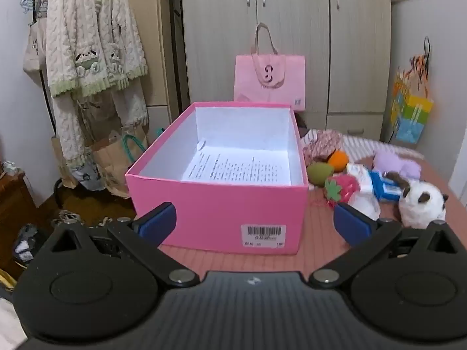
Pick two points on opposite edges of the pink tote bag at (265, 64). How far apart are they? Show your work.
Physical span ≈ 31.0 cm
Edges: (236, 60), (305, 70)
Span in the image = √((305 − 236)² + (70 − 60)²) = 70 px
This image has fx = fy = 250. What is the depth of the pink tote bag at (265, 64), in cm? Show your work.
Distance from the camera = focal length × physical span / span in the image = 250 × 31.0 / 70 = 110.7 cm
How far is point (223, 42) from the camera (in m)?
1.076
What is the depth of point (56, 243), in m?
0.063
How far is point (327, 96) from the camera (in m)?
1.185
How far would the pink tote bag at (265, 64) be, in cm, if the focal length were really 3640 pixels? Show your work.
Distance from the camera = focal length × physical span / span in the image = 3640 × 31.0 / 70 = 1612.0 cm
